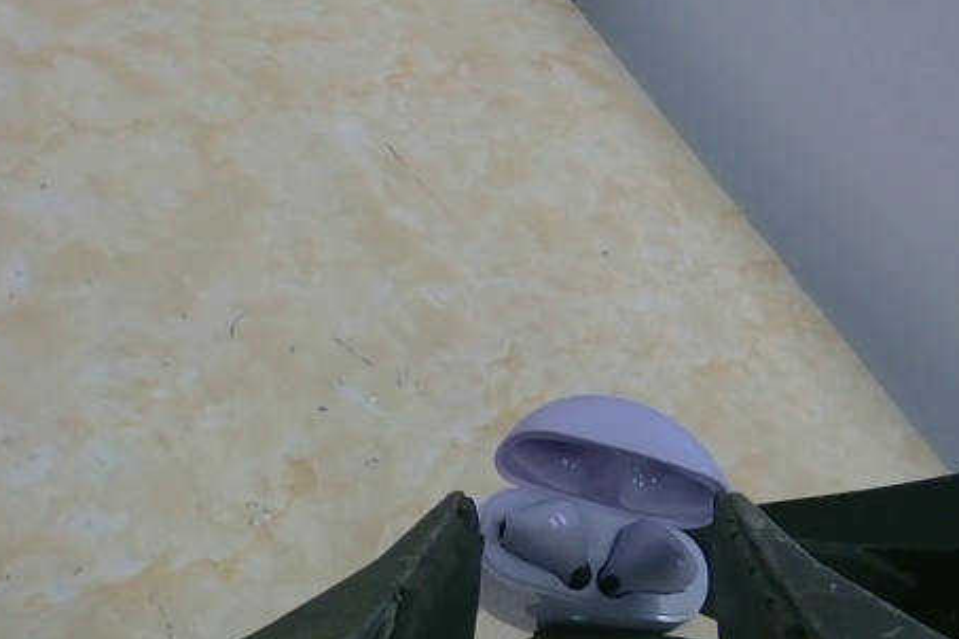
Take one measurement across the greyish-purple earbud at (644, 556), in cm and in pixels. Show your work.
Real size ~ 1.3 cm
Edge pixels: (642, 521), (647, 590)
Size in pixels = sqrt((647 - 642)**2 + (590 - 521)**2) = 69 px
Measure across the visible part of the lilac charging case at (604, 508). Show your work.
Real size ~ 4.3 cm
Edge pixels: (604, 396), (604, 625)
Size in pixels = 625 - 396 = 229 px
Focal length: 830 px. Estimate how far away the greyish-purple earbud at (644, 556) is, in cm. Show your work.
Distance = focal length * real size / size in pixels = 830 * 1.3 / 69 = 15.6 cm
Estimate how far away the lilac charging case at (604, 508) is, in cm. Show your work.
Distance = focal length * real size / size in pixels = 830 * 4.3 / 229 = 15.6 cm
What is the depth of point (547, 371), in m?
0.467
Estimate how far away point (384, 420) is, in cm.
39.9
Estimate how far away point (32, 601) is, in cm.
28.8
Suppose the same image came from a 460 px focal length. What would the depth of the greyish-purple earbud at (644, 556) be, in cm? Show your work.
Distance = focal length * real size / size in pixels = 460 * 1.3 / 69 = 8.7 cm
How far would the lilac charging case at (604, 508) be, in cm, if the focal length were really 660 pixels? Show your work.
Distance = focal length * real size / size in pixels = 660 * 4.3 / 229 = 12.4 cm
